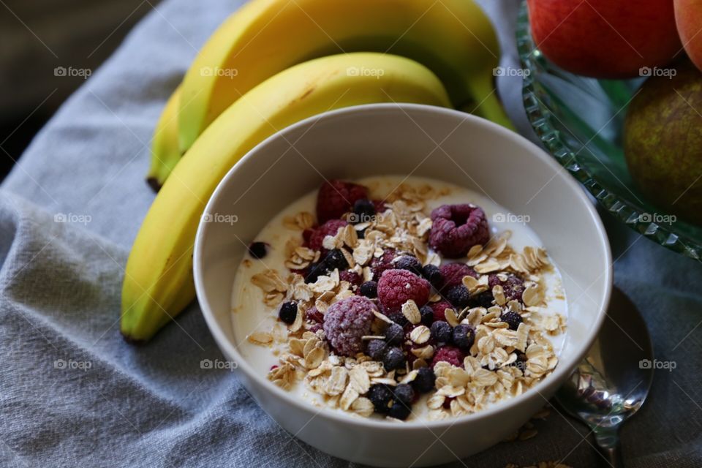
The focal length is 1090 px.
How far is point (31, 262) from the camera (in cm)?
41.0
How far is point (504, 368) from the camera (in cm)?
36.0
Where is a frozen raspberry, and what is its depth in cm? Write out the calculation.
Position in the image: (458, 229)
Opposite edges: (429, 240), (486, 219)
Apparent span = √((486 − 429)² + (240 − 219)²) = 61 px
Real span ≈ 2.2 cm
Distance from the camera = focal length × real span ÷ apparent span = 1090 × 2.2 ÷ 61 = 39.3 cm
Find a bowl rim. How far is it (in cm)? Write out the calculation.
Position in the image: (374, 422)
Opposite edges: (196, 284), (611, 273)
Apparent span = √((611 − 196)² + (284 − 273)²) = 415 px
Real span ≈ 13.3 cm
Distance from the camera = focal length × real span ÷ apparent span = 1090 × 13.3 ÷ 415 = 34.9 cm
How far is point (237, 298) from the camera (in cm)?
38.8
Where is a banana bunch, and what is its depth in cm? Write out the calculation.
Position in the image: (235, 140)
Opposite edges: (121, 327), (375, 53)
Apparent span = √((375 − 121)² + (327 − 53)²) = 374 px
Real span ≈ 13.9 cm
Distance from the camera = focal length × real span ÷ apparent span = 1090 × 13.9 ÷ 374 = 40.5 cm
